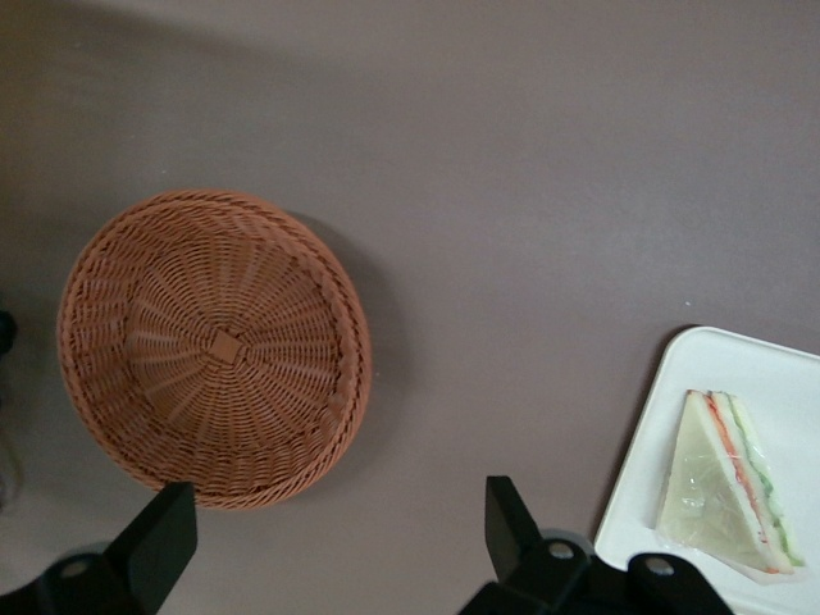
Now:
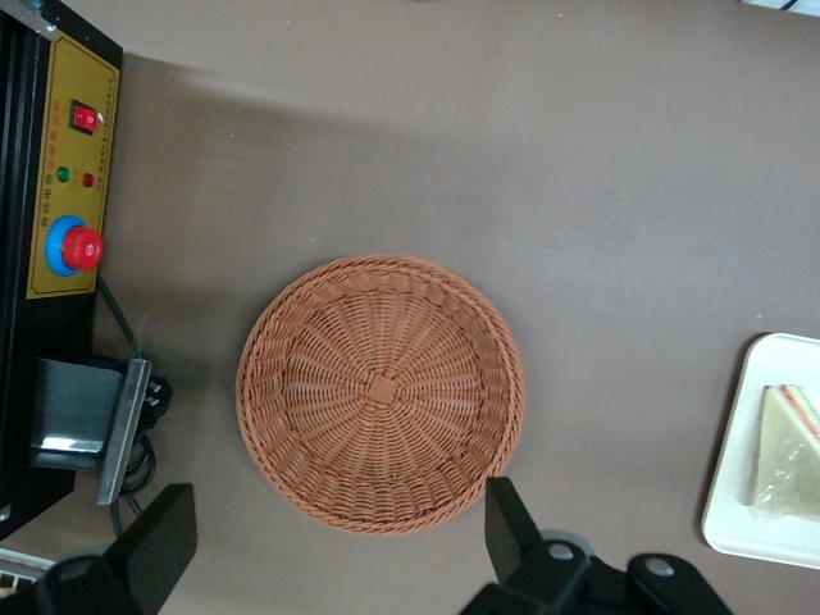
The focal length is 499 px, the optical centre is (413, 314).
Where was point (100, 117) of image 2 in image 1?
out of view
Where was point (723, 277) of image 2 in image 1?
[645, 252]
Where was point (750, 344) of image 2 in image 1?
[672, 336]
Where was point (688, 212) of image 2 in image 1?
[607, 167]
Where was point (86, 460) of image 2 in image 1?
out of view
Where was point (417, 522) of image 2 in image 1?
[247, 498]
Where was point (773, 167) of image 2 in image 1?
[721, 117]
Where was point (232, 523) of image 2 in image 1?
[77, 475]
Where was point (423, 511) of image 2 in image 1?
[257, 488]
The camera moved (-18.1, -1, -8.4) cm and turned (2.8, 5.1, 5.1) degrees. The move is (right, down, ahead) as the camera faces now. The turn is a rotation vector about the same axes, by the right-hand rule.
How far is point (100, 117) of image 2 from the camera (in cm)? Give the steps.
Same point in image 1: out of view, so can't triangulate
Depth by eye ≈ 49.0 cm
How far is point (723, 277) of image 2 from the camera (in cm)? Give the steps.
Same point in image 1: (645, 252)
Lens distortion: small
With the camera's turn undone = (645, 252) rotated by (-2.8, -5.1, -5.1) degrees = (587, 261)
Parallax in x = 587 - 723 = -136 px
Pixels from centre = 587 - 413 = 174 px
Depth = (focal length * move right - pixels from centre * move ahead) / parallax = (499 * (-18.1) - 174 * (-8.4)) / (-136) = (-9031.9 - (-1461.6)) / (-136) = -7570.3 / (-136) = 55.7 cm
